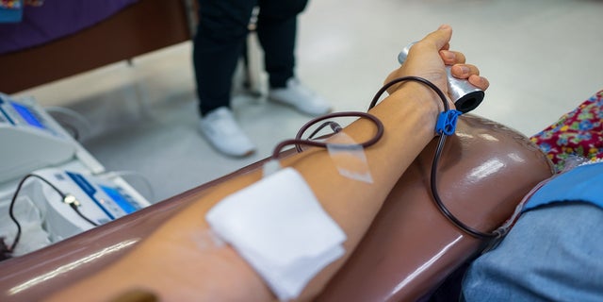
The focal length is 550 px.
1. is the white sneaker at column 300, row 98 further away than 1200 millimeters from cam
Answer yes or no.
yes
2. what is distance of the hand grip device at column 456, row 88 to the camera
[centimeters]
about 70.8 centimeters
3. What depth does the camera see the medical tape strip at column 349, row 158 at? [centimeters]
about 56.9 centimeters
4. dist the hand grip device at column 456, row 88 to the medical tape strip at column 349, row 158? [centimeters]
about 22.3 centimeters
